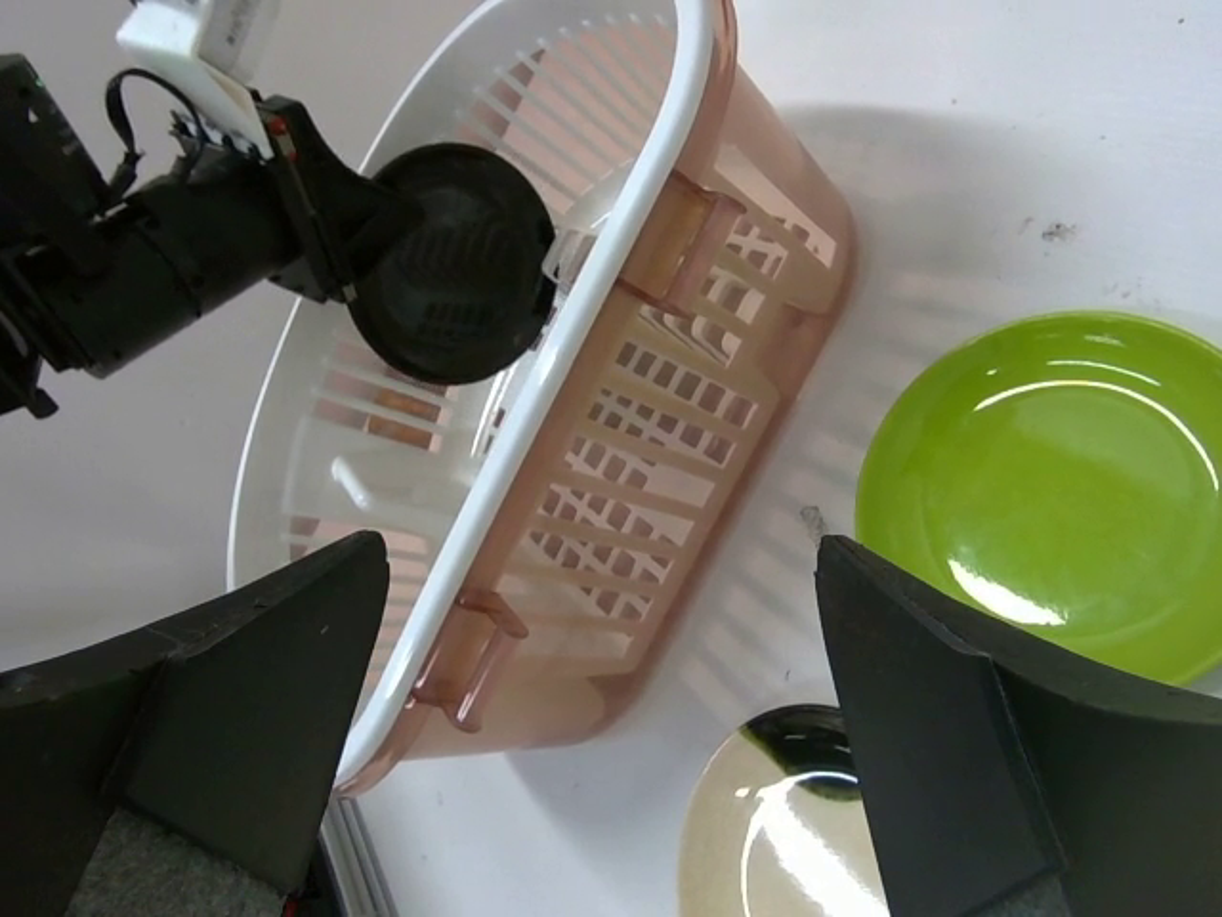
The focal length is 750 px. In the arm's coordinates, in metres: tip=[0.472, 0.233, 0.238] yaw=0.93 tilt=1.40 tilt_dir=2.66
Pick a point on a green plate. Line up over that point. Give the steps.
Green plate: pixel (1041, 472)
Spot straight below the gripper: (998, 682)
Gap right in the picture ≈ 0.035 m
Gap up in the picture ≈ 0.075 m
Picture right, in the arm's axes = (cos(yaw), sin(yaw)) = (cos(0.93), sin(0.93)) = (0.598, 0.802)
Picture up, in the arm's axes = (-sin(yaw), cos(yaw)) = (-0.802, 0.598)
Move = gap right × picture right + gap up × picture up = 0.035 × (0.598, 0.802) + 0.075 × (-0.802, 0.598) = (-0.039, 0.073) m
Goal = tip + move = (0.472, 0.233) + (-0.039, 0.073) = (0.433, 0.306) m
Length of the move = √((-0.039)² + 0.073²) = 0.083 m
Lined up to begin with (within 0.02 m)? 0.083 ≥ 0.02, so no
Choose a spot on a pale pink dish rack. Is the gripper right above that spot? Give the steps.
Pale pink dish rack: pixel (548, 501)
Spot straight below the gripper: (998, 682)
Gap right in the picture ≈ -0.108 m
Gap up in the picture ≈ 0.066 m
Picture right, in the arm's axes = (cos(yaw), sin(yaw)) = (cos(0.93), sin(0.93)) = (0.598, 0.802)
Picture up, in the arm's axes = (-sin(yaw), cos(yaw)) = (-0.802, 0.598)
Move = gap right × picture right + gap up × picture up = -0.108 × (0.598, 0.802) + 0.066 × (-0.802, 0.598) = (-0.118, -0.047) m
Goal = tip + move = (0.472, 0.233) + (-0.118, -0.047) = (0.354, 0.186) m
Length of the move = √((-0.118)² + (-0.047)²) = 0.127 m
Lined up (within 0.02 m)? 0.127 ≥ 0.02, so no
